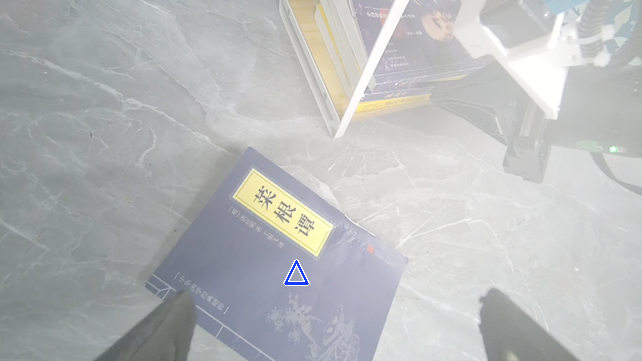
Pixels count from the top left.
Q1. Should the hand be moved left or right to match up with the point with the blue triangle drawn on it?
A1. left

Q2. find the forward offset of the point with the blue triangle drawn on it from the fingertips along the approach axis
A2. about 117 mm

